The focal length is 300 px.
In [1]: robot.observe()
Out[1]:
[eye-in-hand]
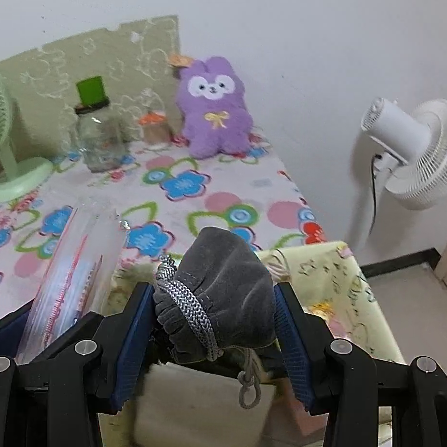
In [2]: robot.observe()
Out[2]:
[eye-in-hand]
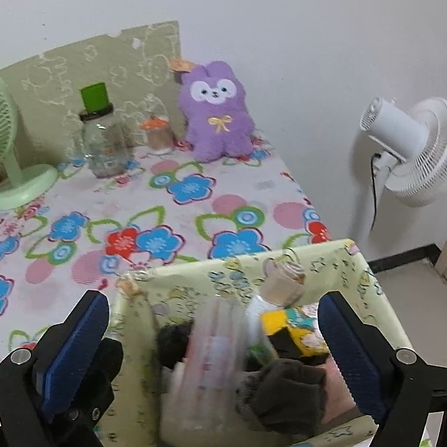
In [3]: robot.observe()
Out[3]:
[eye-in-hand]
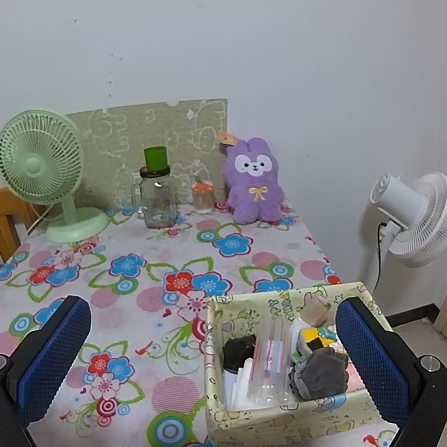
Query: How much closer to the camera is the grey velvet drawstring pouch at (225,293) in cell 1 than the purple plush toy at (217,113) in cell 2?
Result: 43.5 centimetres.
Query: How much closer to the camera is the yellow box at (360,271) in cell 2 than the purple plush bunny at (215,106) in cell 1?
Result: 32.8 centimetres.
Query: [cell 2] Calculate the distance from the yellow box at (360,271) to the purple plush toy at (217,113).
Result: 42.8 centimetres.
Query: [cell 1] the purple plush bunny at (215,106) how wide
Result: 12.6 centimetres.
